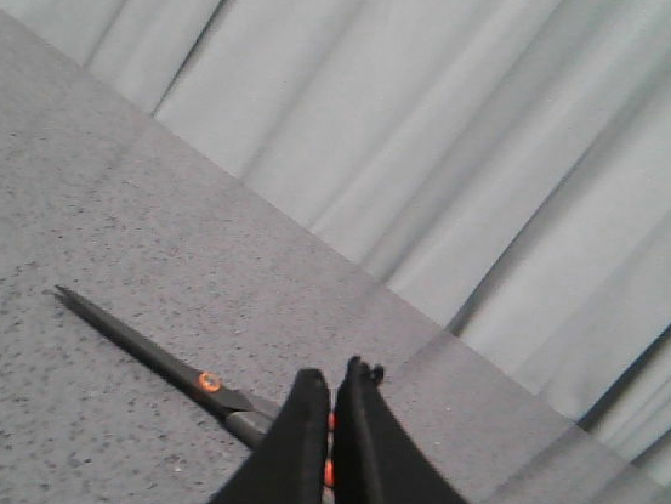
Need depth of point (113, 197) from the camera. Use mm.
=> 393
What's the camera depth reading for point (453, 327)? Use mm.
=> 715
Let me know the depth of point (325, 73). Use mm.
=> 601
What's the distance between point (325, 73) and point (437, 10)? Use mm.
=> 124
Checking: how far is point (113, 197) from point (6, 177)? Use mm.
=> 75
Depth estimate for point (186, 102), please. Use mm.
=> 570
